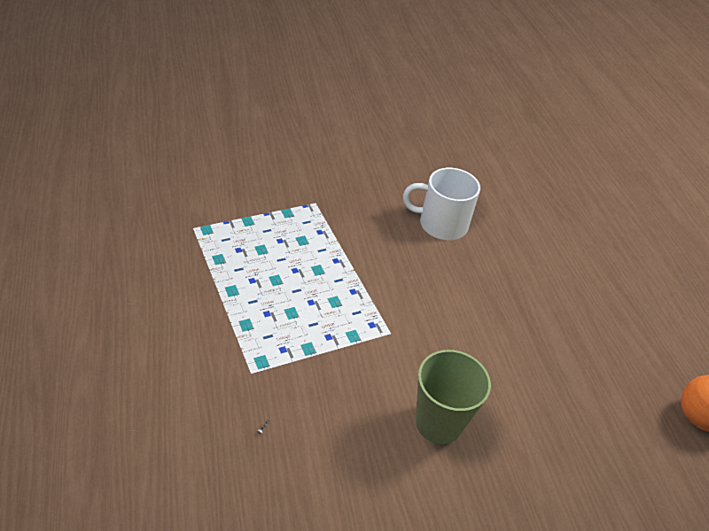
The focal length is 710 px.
> From the cup at <449, 388>, how far is the spot at pixel <475, 194>? [m] Roughly is fine.
About 0.37 meters.
> What's the z-distance of the mug at <443, 210> from the camera? [m] Roughly is fine.
Around 1.13 meters.
> Find the real distance, not the image one, between the spot at pixel <447, 343> and the mug at <443, 210>. [m] Roughly is fine.
Best guess: 0.23 meters.
> does the spot at pixel <668, 426> sit further than 0.45 meters away from the lens
Yes
> farther from camera: the spot at pixel <447, 343> or the spot at pixel <444, 354>?
The spot at pixel <447, 343> sits farther back.
> Given the spot at pixel <475, 194> and the cup at <449, 388>, return the one farther from the camera.
My answer is the spot at pixel <475, 194>.
> Guess how far the spot at pixel <269, 273> is from the lens. [m] Roughly is fine.
Roughly 1.08 meters.
> Need depth of the spot at pixel <266, 319> from the camera. [m] Roughly is fine.
1.02 meters.
